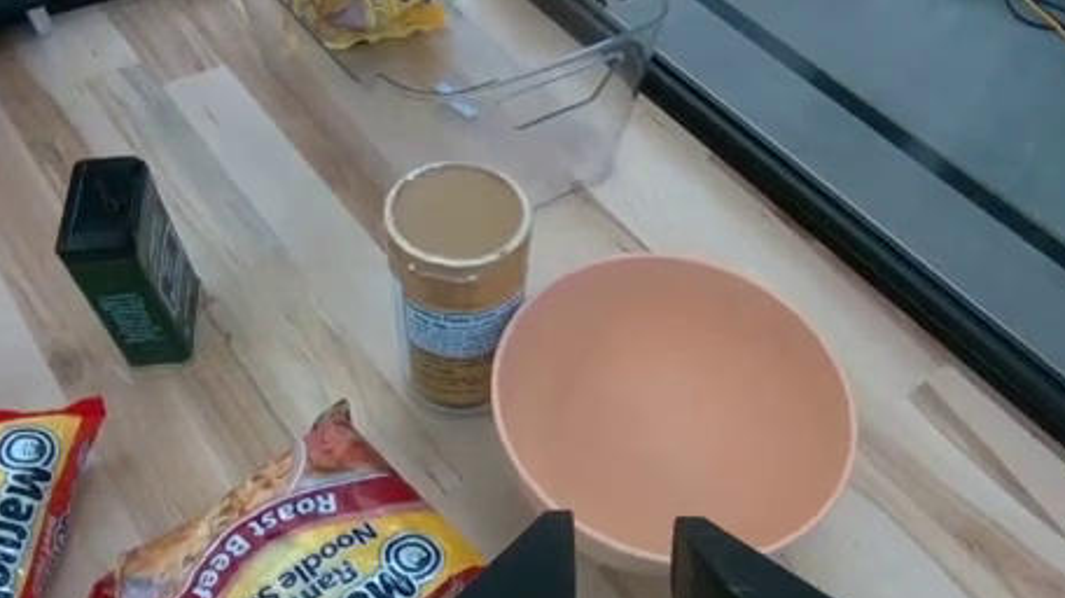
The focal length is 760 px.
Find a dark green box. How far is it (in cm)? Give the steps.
Location: (122, 253)
Edge pixels: (81, 162), (170, 362)
Apparent span = sqrt((170 - 81)**2 + (362 - 162)**2) = 219 px
Real span ~ 9.6 cm
Distance = focal length * real span / apparent span = 760 * 9.6 / 219 = 33.3 cm
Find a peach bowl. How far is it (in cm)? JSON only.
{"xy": [673, 398], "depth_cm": 37.3}
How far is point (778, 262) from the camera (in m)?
0.457
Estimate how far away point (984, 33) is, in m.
2.286
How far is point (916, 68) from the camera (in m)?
2.158
